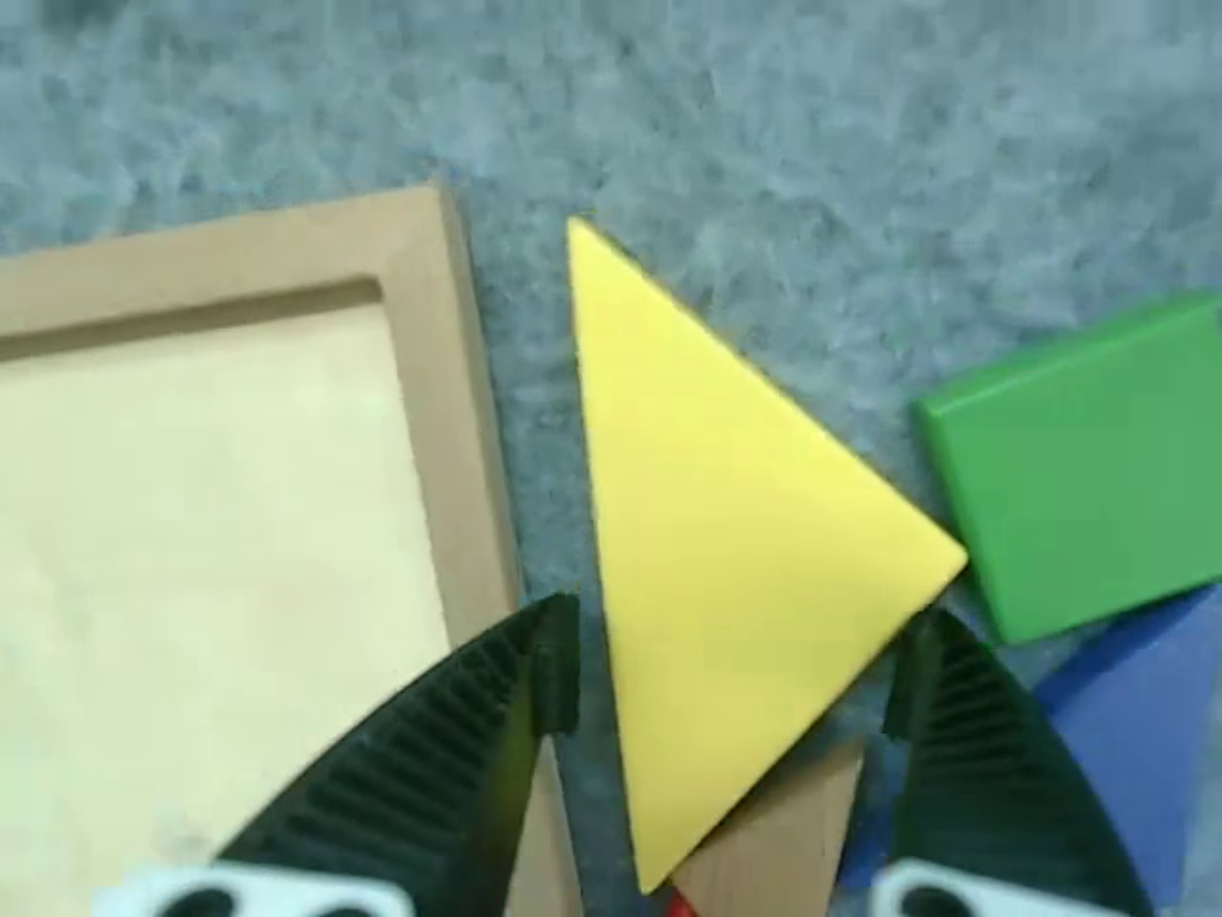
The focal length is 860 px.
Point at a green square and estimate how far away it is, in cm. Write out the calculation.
Pixel: (1089, 488)
Opposite edges: (1063, 340), (1145, 602)
Span in pixels = sqrt((1145 - 1063)^2 + (602 - 340)^2) = 275 px
Physical span: about 3.5 cm
Depth = focal length * physical span / span in pixels = 860 * 3.5 / 275 = 10.9 cm
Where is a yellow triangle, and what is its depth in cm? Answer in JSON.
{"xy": [736, 554], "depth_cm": 11.4}
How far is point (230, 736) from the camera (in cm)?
13.6
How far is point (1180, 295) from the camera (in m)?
0.108
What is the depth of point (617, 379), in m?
0.111
